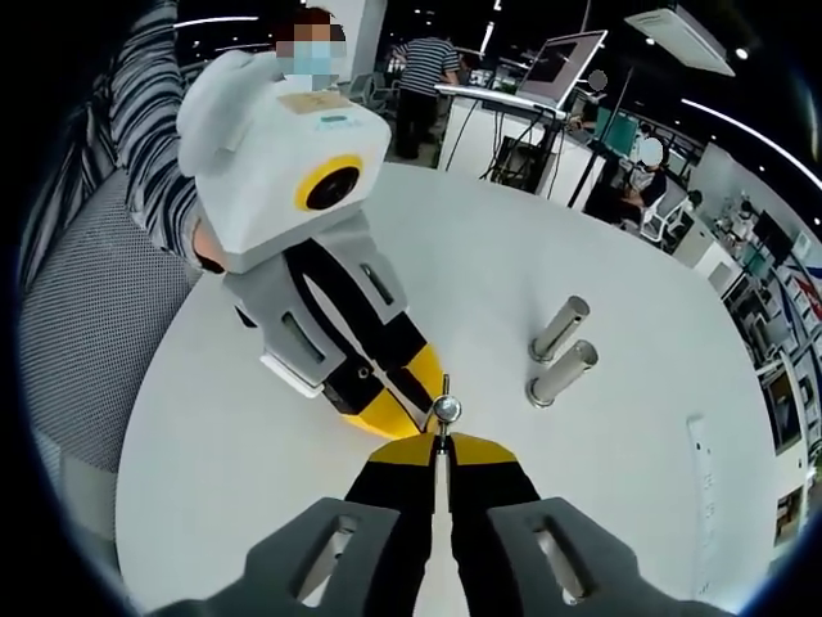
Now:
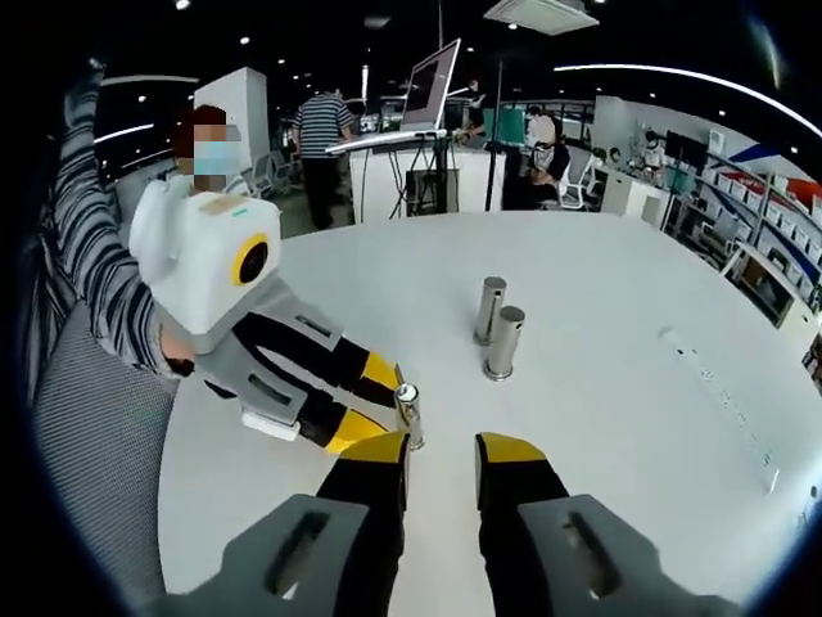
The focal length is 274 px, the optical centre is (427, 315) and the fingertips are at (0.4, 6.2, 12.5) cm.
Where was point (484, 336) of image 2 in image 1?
[541, 352]
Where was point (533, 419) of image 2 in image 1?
[555, 456]
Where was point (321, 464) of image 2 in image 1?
[334, 432]
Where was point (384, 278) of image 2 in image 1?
[460, 243]
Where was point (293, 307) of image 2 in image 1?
[362, 251]
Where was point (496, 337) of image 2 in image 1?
[556, 362]
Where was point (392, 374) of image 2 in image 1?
[439, 380]
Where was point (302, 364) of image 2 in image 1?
[348, 321]
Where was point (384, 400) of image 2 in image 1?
[420, 403]
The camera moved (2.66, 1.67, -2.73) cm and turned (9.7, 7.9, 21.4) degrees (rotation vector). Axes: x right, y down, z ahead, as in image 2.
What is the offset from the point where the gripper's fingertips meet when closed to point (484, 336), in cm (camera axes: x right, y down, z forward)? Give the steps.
Match in image 1: (541, 352)
Lens distortion: too large to triangulate
Depth: about 25.3 cm
Right of the camera = (x - centre x) * depth / focal length = (484 - 427) * 25.3 / 274 = 5.3 cm
Down from the camera = (y - centre y) * depth / focal length = (336 - 315) * 25.3 / 274 = 1.9 cm
Offset = (right, down, depth) - fingertips = (5.3, 1.9, 25.3) - (0.4, 6.2, 12.5) = (4.9, -4.3, 12.8) cm
Between the fingers? no
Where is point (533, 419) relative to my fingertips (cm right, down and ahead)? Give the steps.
Match in image 1: (555, 456)
Lens distortion: too large to triangulate
Depth: about 19.2 cm
Right of the camera: about 8.3 cm
Down from the camera: about 8.1 cm
Offset = (right, down, depth) - fingertips = (8.3, 8.1, 19.2) - (0.4, 6.2, 12.5) = (7.9, 1.9, 6.7) cm
Between the fingers? no
